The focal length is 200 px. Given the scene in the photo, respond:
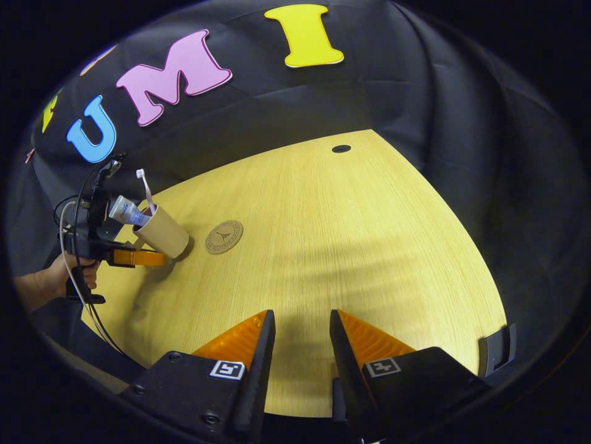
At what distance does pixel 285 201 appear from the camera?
40.1 cm

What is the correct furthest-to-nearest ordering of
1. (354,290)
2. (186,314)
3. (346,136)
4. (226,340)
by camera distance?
(346,136), (186,314), (354,290), (226,340)

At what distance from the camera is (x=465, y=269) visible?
0.170 metres

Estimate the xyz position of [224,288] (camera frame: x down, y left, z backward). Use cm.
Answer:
(11.6, 11.1, -27.6)

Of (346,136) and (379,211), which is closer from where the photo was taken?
(379,211)

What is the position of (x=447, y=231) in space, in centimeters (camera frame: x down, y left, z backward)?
(1.4, -21.5, -21.9)

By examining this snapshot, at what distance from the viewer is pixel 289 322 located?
0.682ft

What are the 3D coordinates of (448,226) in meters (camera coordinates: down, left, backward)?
(0.006, -0.221, -0.224)

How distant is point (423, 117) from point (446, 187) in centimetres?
25.9

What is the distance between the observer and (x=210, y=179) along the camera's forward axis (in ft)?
2.078

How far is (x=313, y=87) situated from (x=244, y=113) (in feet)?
0.755

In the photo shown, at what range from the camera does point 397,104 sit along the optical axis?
0.460 m

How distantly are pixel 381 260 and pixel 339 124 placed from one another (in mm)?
537

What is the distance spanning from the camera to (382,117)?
518 mm

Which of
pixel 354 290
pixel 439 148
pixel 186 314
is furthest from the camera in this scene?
pixel 439 148

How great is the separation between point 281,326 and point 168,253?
0.905ft

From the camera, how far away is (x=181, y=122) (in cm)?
49.1

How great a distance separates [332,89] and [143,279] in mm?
776

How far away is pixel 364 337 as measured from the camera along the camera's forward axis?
9.6cm

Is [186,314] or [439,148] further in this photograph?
[439,148]

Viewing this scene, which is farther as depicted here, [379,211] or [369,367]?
[379,211]

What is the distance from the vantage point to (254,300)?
0.246m

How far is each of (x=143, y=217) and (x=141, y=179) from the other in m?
0.577
